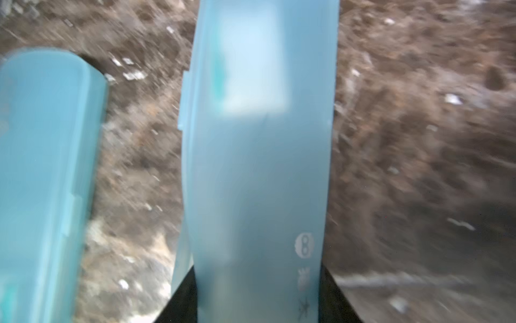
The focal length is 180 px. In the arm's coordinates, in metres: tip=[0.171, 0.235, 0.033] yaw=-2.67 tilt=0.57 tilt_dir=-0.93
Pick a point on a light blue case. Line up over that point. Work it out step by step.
Light blue case: pixel (52, 89)
Where the gripper would land: (260, 247)
Offset right in the image ≈ -0.143 m
Offset up in the image ≈ 0.100 m
Image right, in the arm's axes = (cos(yaw), sin(yaw)) = (cos(-2.67), sin(-2.67)) = (-0.891, -0.454)
Image up, in the arm's axes = (-sin(yaw), cos(yaw)) = (0.454, -0.891)
Move = offset right · image right + offset up · image up = -0.143 · (-0.891, -0.454) + 0.100 · (0.454, -0.891) = (0.173, -0.024) m
New position = tip + move = (0.171, 0.235) + (0.173, -0.024) = (0.344, 0.211) m
Distance to move = √(0.173² + (-0.024)²) = 0.175 m
Lined up before the move (within 0.02 m)? 0.175 ≥ 0.02, so no
